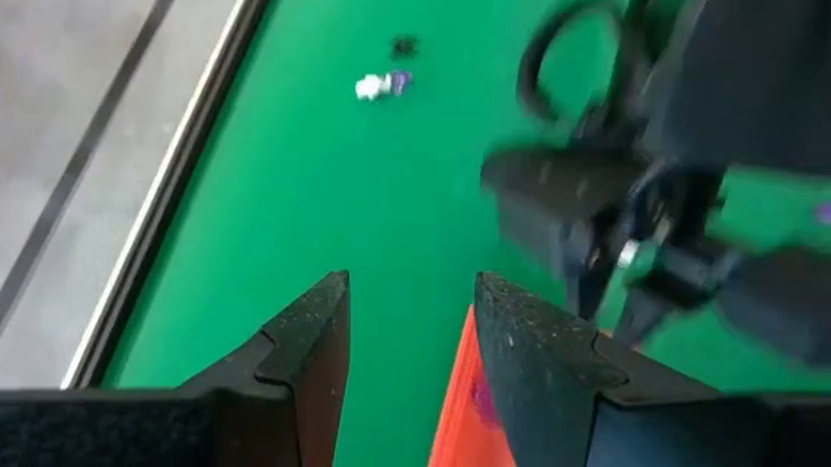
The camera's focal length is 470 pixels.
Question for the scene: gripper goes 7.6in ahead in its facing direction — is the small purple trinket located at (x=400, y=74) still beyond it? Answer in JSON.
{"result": true}
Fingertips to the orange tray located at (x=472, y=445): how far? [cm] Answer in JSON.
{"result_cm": 30.0}
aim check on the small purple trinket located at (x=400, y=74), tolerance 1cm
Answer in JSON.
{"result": false}
